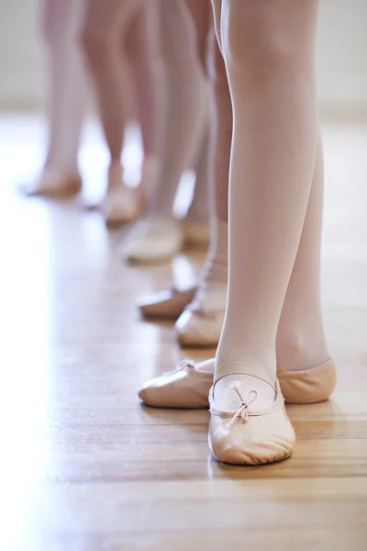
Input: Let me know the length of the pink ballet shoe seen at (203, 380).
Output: ~20 cm
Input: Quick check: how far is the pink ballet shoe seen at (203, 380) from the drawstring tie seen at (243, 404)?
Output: ~11 cm
